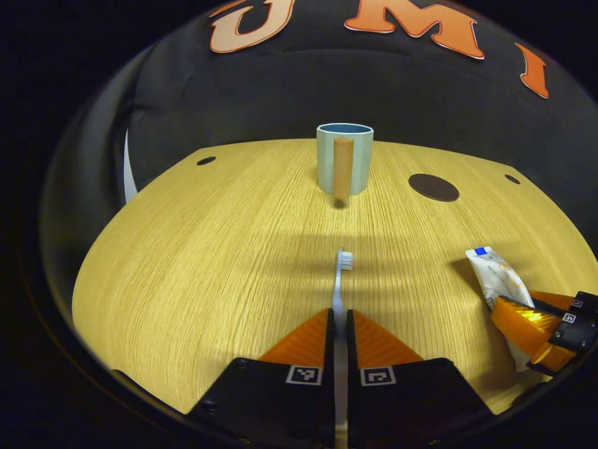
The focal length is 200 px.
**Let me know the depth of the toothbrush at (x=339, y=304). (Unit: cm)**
14.6 centimetres

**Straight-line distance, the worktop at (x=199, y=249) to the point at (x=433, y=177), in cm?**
38.3 centimetres

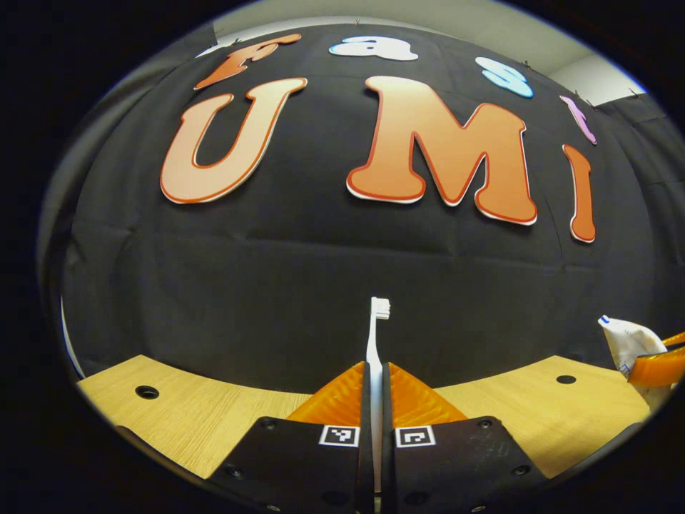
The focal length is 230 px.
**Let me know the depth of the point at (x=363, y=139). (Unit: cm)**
33.7 centimetres

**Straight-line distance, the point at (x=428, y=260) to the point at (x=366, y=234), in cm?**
11.3 centimetres

